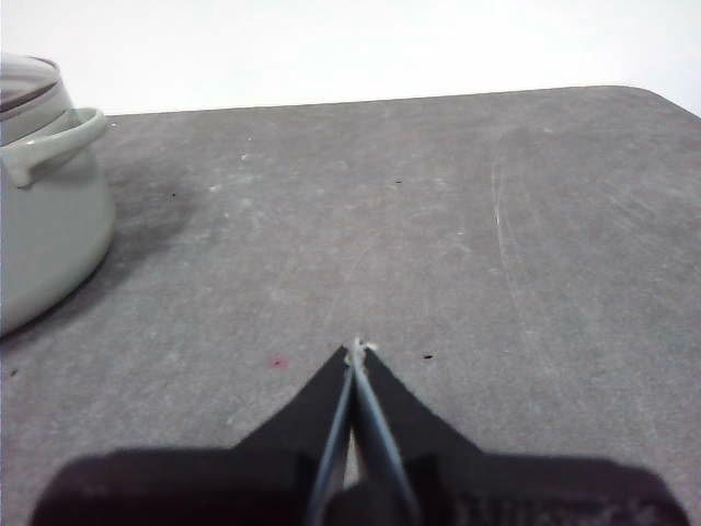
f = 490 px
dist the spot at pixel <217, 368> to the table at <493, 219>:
25.6 cm
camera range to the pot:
30.9 cm
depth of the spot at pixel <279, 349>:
30.5 cm
